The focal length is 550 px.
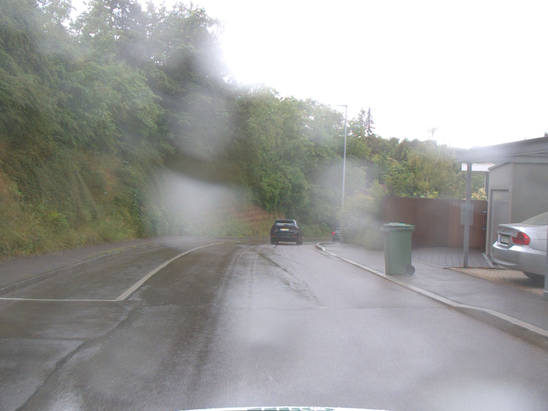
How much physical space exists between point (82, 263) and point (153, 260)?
2.37 metres

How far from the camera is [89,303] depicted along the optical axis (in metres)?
7.99

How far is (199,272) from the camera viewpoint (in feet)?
39.7

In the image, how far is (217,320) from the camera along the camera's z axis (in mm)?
7123

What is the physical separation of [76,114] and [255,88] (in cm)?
3877

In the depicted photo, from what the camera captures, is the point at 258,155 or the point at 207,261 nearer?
the point at 207,261

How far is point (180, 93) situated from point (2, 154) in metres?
26.2

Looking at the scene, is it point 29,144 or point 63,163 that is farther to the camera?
point 63,163

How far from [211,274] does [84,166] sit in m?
12.4

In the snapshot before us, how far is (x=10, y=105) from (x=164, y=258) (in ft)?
18.7

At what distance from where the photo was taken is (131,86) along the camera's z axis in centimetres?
2935

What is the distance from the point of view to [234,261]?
1511cm

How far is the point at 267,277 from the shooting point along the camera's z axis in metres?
11.4

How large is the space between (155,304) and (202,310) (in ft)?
2.53

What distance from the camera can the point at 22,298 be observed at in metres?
8.40

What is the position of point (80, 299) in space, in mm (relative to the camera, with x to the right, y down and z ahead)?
(-2907, 1349, 8258)

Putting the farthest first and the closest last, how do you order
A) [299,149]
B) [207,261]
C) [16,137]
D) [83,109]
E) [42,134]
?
[299,149] → [83,109] → [42,134] → [16,137] → [207,261]

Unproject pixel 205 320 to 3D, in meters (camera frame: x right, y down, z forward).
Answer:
(-0.88, 1.41, 7.09)

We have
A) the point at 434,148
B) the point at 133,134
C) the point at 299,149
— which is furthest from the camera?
the point at 299,149

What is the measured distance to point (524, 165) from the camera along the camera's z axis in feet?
42.0

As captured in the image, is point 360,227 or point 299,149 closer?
point 360,227

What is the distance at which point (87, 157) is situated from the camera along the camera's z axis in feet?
77.3

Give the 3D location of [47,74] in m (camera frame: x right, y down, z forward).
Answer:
(-7.63, -4.19, 18.40)
